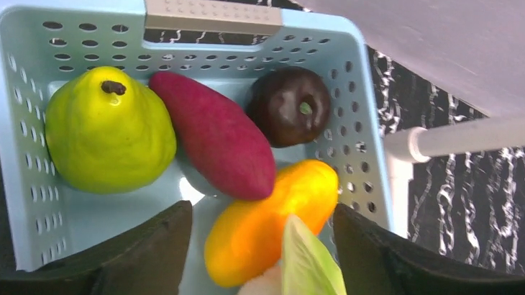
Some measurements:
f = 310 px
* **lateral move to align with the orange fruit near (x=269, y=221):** 0.4 centimeters to the right
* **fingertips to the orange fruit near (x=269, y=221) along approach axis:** 2.2 centimeters
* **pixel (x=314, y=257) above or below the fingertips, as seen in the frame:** Below
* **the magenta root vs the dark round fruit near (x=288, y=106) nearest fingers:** The magenta root
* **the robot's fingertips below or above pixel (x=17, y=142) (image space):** Below
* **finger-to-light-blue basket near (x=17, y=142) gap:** 11.4 centimeters
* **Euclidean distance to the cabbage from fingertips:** 5.7 centimeters
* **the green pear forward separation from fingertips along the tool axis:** 2.8 centimeters
